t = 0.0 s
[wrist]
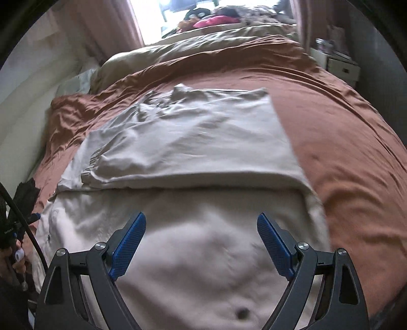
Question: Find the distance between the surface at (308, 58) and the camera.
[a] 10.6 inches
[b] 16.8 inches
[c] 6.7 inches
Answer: [b]

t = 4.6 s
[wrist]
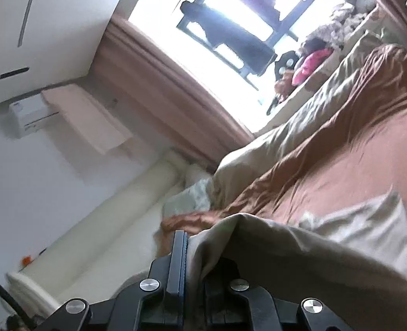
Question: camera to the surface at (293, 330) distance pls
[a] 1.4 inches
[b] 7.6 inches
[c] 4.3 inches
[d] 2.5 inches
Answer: [d]

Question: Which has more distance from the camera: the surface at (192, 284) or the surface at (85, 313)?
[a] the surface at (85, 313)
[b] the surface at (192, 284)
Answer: [b]

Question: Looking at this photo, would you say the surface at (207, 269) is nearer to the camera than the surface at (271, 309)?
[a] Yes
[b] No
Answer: [b]

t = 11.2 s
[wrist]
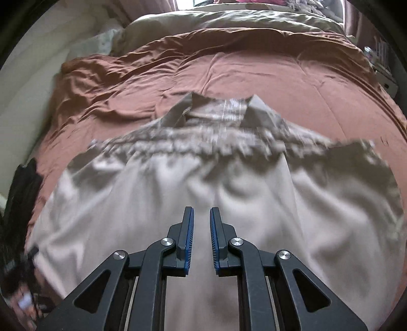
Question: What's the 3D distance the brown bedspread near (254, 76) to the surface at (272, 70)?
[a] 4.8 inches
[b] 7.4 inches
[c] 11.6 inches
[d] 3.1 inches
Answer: [d]

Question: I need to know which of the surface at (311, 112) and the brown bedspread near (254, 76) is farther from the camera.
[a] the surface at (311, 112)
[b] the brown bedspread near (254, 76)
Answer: [b]

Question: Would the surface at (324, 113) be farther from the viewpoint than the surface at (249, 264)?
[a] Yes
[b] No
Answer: [a]

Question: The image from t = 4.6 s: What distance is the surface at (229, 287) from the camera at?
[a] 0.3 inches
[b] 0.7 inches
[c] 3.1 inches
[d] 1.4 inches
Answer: [c]

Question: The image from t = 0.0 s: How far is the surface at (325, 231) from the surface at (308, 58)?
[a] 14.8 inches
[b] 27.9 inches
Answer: [b]

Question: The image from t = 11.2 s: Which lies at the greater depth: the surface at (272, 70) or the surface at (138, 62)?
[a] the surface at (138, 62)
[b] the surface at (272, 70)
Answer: [a]

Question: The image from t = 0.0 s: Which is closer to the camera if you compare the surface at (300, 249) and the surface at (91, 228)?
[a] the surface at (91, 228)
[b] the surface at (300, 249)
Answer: [b]

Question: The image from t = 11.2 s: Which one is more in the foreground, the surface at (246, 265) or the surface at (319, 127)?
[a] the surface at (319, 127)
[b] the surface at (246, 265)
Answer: [b]

